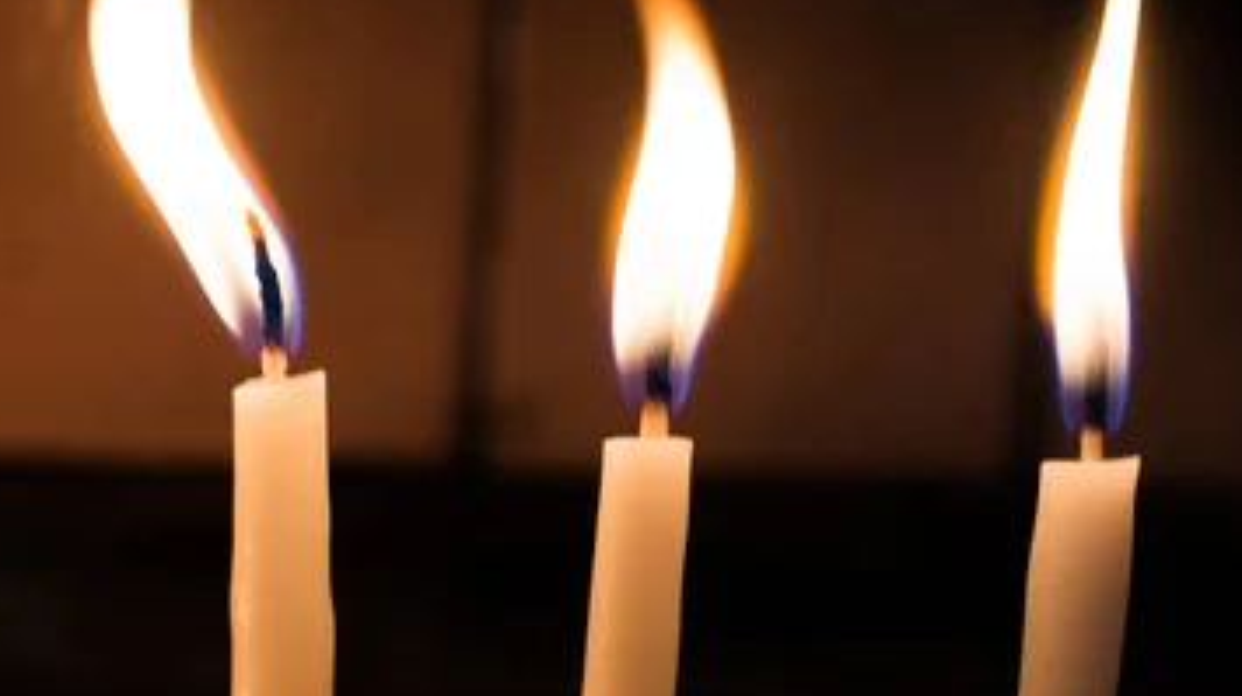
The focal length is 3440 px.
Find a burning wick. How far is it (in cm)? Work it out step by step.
Position in the image: (271, 306)
Edges: (253, 215), (278, 379)
Span in the image = √((278 - 253)² + (379 - 215)²) = 166 px
True span ≈ 1.4 cm
Distance = focal length × true span / span in the image = 3440 × 1.4 / 166 = 29.0 cm
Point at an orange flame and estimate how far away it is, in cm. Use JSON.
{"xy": [669, 183], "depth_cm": 30.6}
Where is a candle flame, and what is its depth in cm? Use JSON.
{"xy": [1096, 218], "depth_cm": 30.4}
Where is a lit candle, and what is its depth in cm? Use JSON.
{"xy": [631, 645], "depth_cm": 28.6}
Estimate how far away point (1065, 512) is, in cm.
29.2
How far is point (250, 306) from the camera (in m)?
0.29
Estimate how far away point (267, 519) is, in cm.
27.9
